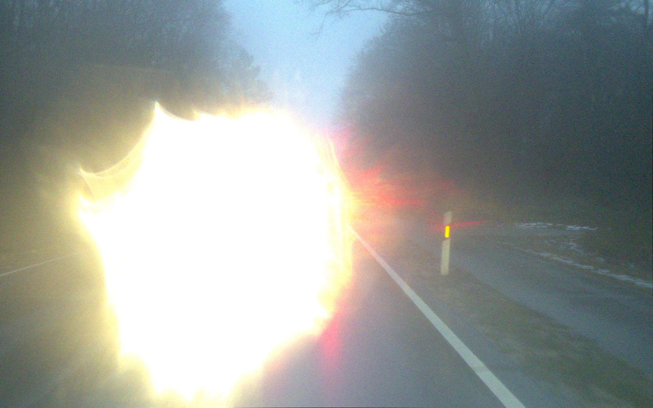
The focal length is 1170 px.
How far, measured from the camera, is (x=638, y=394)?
345 inches

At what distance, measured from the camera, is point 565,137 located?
53.6m

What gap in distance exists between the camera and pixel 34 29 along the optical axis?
3658 cm

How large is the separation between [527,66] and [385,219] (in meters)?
32.2

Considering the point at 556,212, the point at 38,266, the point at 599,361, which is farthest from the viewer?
the point at 556,212

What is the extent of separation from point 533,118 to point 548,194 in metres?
3.53

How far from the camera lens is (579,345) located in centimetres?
1126

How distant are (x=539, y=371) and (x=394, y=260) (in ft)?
43.3

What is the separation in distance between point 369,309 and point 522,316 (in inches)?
378

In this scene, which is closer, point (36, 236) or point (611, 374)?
point (611, 374)

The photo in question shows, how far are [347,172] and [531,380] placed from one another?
1401 cm

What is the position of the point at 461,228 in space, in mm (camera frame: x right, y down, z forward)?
(2258, 468, 19200)

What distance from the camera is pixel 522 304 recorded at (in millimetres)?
15470

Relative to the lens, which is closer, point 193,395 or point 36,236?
point 193,395

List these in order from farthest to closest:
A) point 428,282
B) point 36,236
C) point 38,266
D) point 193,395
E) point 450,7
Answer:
point 450,7
point 36,236
point 38,266
point 428,282
point 193,395

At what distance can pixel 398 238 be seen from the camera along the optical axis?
19.4 m

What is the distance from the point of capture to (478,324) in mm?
13141

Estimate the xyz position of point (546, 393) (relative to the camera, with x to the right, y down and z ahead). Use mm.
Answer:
(1646, 1424, 8629)

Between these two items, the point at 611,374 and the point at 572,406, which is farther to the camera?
the point at 611,374

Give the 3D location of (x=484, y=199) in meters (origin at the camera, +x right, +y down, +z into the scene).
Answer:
(2.64, 0.00, 19.14)

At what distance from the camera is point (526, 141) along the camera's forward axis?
5361cm

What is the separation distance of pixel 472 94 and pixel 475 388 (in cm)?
5147

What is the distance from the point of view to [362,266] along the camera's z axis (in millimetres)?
22991
